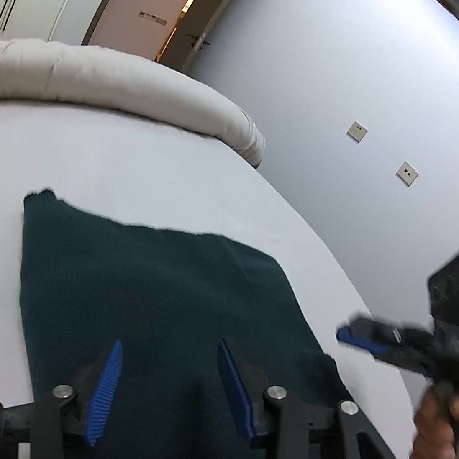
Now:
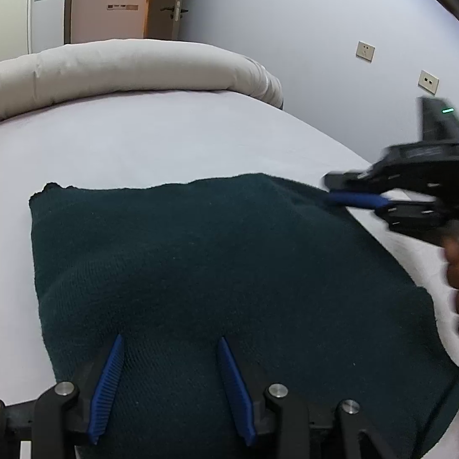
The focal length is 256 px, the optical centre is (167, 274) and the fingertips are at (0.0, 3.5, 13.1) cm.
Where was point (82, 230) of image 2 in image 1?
[67, 241]
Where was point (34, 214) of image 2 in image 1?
[28, 212]
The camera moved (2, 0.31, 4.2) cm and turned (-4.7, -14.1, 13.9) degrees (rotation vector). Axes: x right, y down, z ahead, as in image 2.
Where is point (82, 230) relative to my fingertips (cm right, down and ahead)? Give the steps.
Same point in image 1: (67, 241)
Lens distortion: small
Corrected for the turn = (67, 241) rotated by (4.7, 14.1, -13.9) degrees = (126, 239)
Shift in x = 126 − 82 = 44 px
Pixels from centre = 126 − 167 = -41 px
Depth = (focal length × move right − pixels from centre × move ahead) / shift = (256 × 2 − (-41) × 4.2) / 44 = (512 − (-172.2)) / 44 = 684.2 / 44 = 15.6 cm
Right of the camera ≈ -5.4 cm
Down from the camera ≈ -2.8 cm
From the fingertips = (right, down, depth) − fingertips = (-5.4, -2.8, 15.6) − (0.0, 3.5, 13.1) = (-5.4, -6.3, 2.5) cm
Between the fingers? no
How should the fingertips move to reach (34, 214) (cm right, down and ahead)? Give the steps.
Same point in image 1: (28, 212)
Lens distortion: too large to triangulate
Estimated depth ≈ 17.8 cm
Right of the camera ≈ -10.4 cm
Down from the camera ≈ -4.7 cm
From the fingertips = (right, down, depth) − fingertips = (-10.4, -4.7, 17.8) − (0.0, 3.5, 13.1) = (-10.4, -8.2, 4.7) cm
Between the fingers? no
